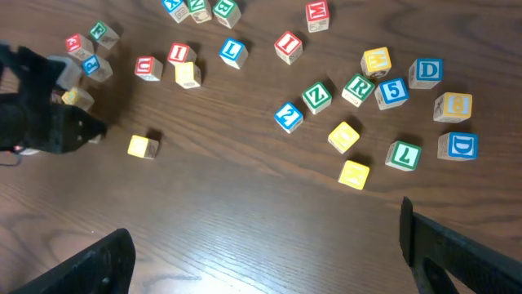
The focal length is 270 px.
Prompt: If the yellow cube located at (354,174) and the block located at (452,110) traded places in a tray, with the yellow cube located at (354,174) moving to where the block located at (452,110) is, which way in the image would the yellow cube located at (354,174) move, right or left?
Response: right

Prompt: Say the block located at (452,110) is blown leftward. Does it drift toward the middle or the edge of the image?
Response: the middle

Prompt: To protect a centred gripper from the yellow cube located at (354,174), on which side should a bumper pad go, right or left?
Response: right

